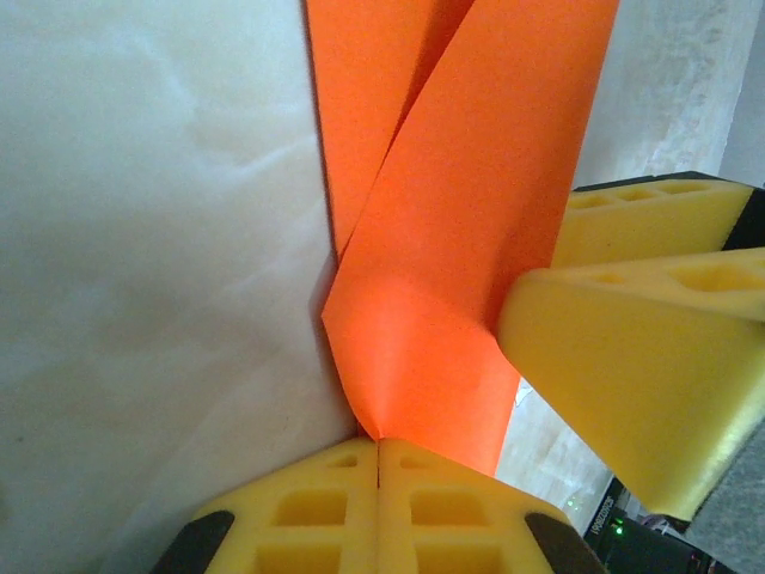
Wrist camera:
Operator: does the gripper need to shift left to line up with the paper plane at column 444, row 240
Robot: no
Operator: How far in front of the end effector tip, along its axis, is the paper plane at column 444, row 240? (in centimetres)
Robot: 0.7 cm
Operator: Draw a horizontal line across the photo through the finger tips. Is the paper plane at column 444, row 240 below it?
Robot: no
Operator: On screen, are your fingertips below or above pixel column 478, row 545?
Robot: above
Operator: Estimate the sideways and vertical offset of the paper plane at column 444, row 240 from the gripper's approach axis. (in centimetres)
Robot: 1.1 cm to the right, 4.4 cm up
